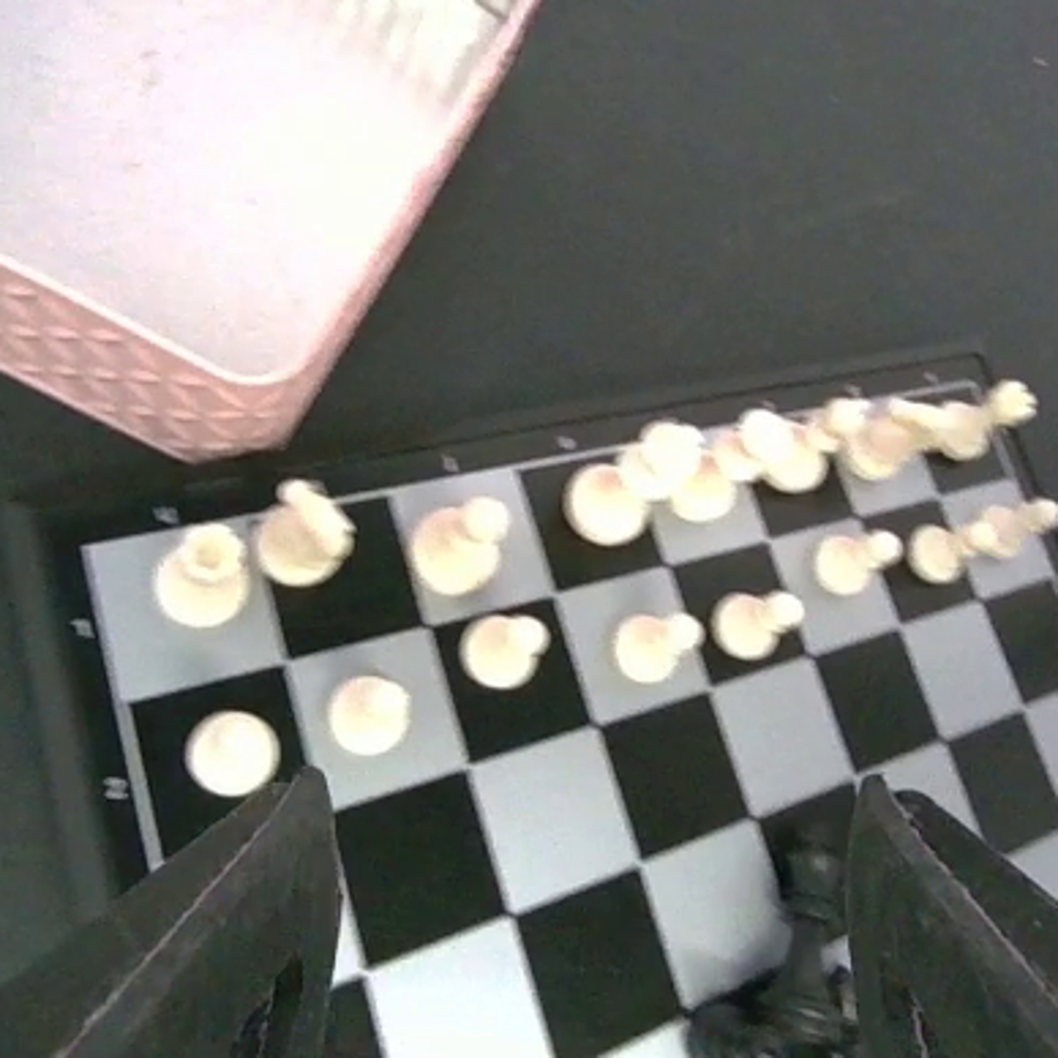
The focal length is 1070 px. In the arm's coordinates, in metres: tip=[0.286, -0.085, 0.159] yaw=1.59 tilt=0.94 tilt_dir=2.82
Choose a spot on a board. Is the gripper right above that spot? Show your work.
Board: pixel (560, 852)
Going straight down, the gripper lands at: (303, 903)
Error right in the picture: about 0.050 m
Error up in the picture: about 0.011 m
Picture right, in the arm's axes = (cos(yaw), sin(yaw)) = (cos(1.59), sin(1.59)) = (-0.019, 1.000)
Picture up, in the arm's axes = (-sin(yaw), cos(yaw)) = (-1.000, -0.019)
Move = error right * picture right + error up * picture up = 0.050 * (-0.019, 1.000) + 0.011 * (-1.000, -0.019) = (-0.012, 0.050) m
Goal = tip + move = (0.286, -0.085) + (-0.012, 0.050) = (0.274, -0.035) m
Length of the move = sqrt((-0.012)^2 + 0.050^2) = 0.051 m
Lined up (within 0.02 m)? 0.051 >= 0.02, so no
